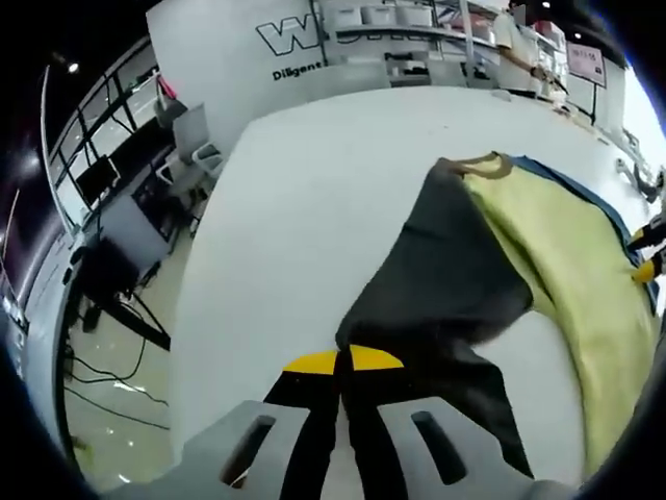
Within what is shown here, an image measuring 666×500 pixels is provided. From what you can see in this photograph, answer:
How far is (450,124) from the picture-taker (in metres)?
0.39

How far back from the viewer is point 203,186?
5.405 feet

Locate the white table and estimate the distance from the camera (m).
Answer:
[291, 229], 0.242 m

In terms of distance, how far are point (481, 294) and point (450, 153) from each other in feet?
0.85

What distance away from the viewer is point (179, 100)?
1.43 meters

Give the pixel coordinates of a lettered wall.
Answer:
[302,42]

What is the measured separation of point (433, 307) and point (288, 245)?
15.4 cm

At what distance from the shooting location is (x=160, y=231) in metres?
1.39

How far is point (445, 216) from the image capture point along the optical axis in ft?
0.64

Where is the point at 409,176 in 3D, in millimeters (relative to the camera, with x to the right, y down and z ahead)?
(94, -96, 269)

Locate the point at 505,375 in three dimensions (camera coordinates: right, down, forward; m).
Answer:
(0.116, 0.088, 0.101)

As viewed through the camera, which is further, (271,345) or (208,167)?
(208,167)

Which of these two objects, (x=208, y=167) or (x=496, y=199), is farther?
(x=208, y=167)

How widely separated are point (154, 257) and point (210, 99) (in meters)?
1.68

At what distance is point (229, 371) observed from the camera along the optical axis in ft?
0.48

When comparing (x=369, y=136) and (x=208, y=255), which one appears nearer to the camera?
(x=208, y=255)

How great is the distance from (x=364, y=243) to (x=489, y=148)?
12.55 inches

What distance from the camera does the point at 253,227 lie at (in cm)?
26.1

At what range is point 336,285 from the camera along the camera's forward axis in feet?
0.60
